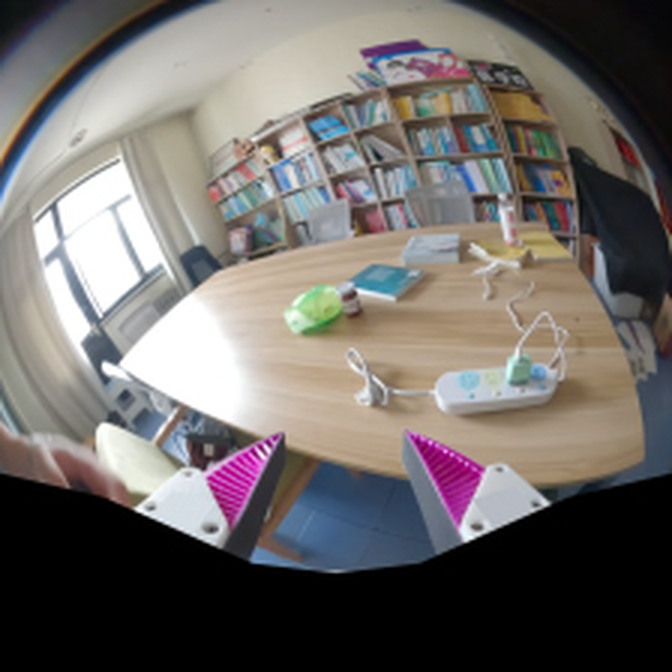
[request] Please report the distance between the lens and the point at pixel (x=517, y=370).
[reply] approximately 13.7 inches
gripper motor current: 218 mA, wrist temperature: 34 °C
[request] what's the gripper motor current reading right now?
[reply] the gripper motor current is 218 mA.
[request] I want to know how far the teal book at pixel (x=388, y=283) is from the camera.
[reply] approximately 32.2 inches
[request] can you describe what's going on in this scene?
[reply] it's a room with a big light wood table, and there are tall shelves full of books along the back wall. on the table there's a power strip with a cord, a teal book, something bright green and a few other bits. daylight is coming in through a window on the left.
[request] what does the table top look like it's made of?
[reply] it looks like light-coloured wood or a wood-look laminate.
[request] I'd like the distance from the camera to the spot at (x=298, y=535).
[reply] approximately 39.0 inches
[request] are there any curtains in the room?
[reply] yes, by the window
